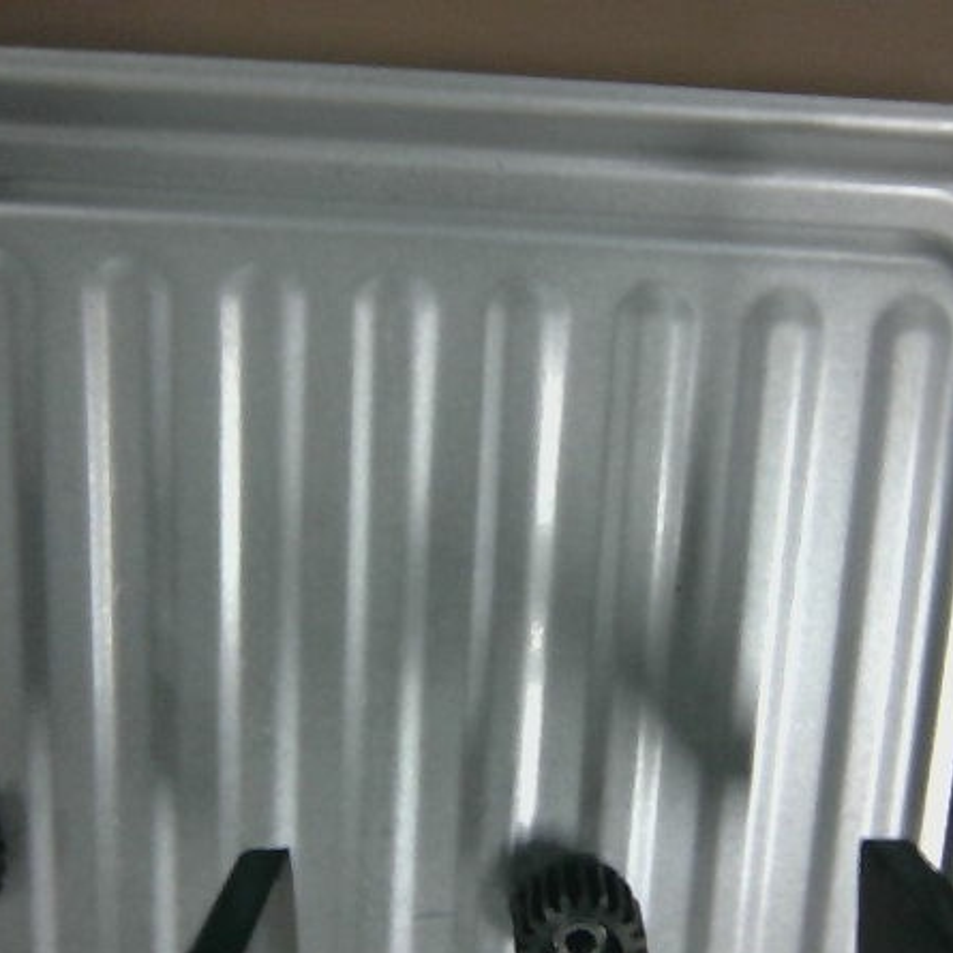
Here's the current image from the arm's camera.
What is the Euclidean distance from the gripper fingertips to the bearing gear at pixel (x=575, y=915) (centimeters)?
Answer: 0.6 centimeters
